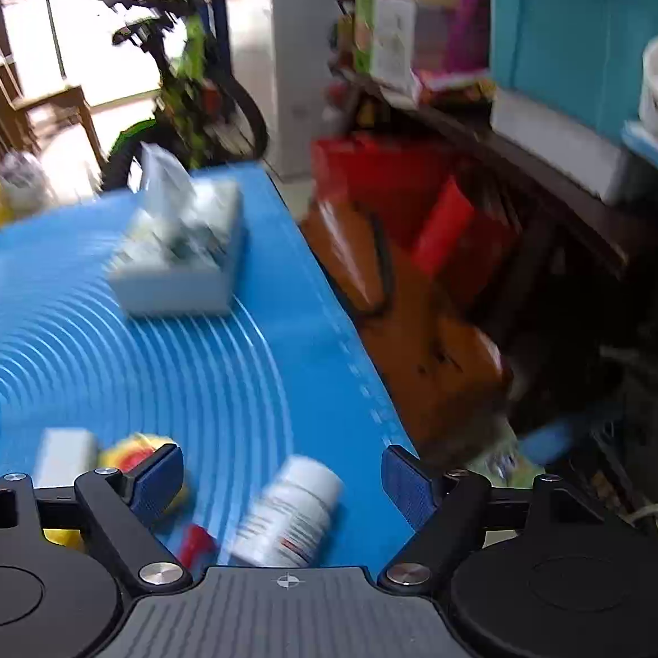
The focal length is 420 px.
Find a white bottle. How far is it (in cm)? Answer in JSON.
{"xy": [290, 515], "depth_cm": 17.9}
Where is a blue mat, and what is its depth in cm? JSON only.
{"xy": [122, 355], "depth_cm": 29.0}
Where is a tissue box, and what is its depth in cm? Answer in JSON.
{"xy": [184, 265], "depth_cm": 27.1}
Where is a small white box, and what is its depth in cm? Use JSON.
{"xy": [63, 459], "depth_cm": 21.1}
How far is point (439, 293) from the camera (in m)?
0.655
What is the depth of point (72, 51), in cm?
195.4
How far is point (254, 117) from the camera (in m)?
1.161
